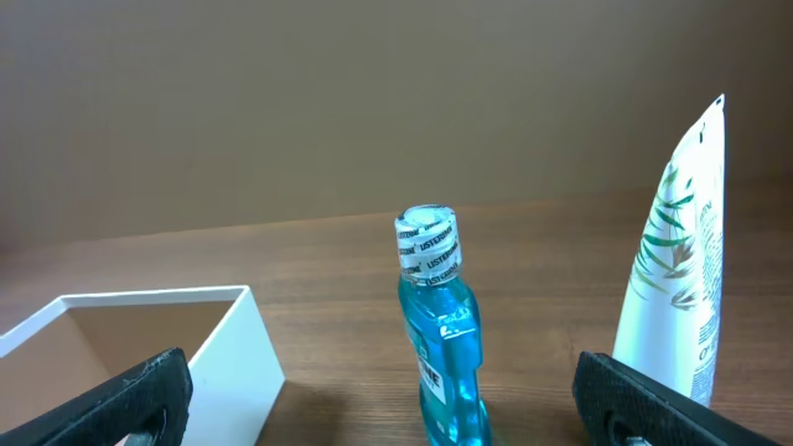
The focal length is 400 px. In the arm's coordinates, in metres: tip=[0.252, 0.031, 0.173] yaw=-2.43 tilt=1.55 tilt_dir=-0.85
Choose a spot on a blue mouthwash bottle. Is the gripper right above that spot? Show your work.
Blue mouthwash bottle: pixel (436, 296)
Going straight down, the gripper lands: below the picture
Gap right in the picture ≈ 0.013 m
Gap up in the picture ≈ 0.086 m
Picture right, in the arm's axes = (cos(yaw), sin(yaw)) = (cos(-2.43), sin(-2.43)) = (-0.757, -0.653)
Picture up, in the arm's axes = (-sin(yaw), cos(yaw)) = (0.653, -0.757)
Move = gap right × picture right + gap up × picture up = 0.013 × (-0.757, -0.653) + 0.086 × (0.653, -0.757) = (0.046, -0.074) m
Goal = tip + move = (0.252, 0.031) + (0.046, -0.074) = (0.298, -0.043) m
Distance to move = √(0.046² + (-0.074)²) = 0.087 m
Lined up (within 0.02 m)? 0.087 ≥ 0.02, so no
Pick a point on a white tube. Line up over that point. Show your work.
White tube: pixel (667, 332)
Going straight down, the gripper lands: below the picture
Gap right in the picture ≈ 0.107 m
Gap up in the picture ≈ 0.062 m
Picture right, in the arm's axes = (cos(yaw), sin(yaw)) = (cos(-2.43), sin(-2.43)) = (-0.757, -0.653)
Picture up, in the arm's axes = (-sin(yaw), cos(yaw)) = (0.653, -0.757)
Move = gap right × picture right + gap up × picture up = 0.107 × (-0.757, -0.653) + 0.062 × (0.653, -0.757) = (-0.041, -0.117) m
Goal = tip + move = (0.252, 0.031) + (-0.041, -0.117) = (0.211, -0.086) m
Distance to move = √((-0.041)² + (-0.117)²) = 0.124 m
Lined up to begin with (within 0.02 m)? 0.124 ≥ 0.02, so no
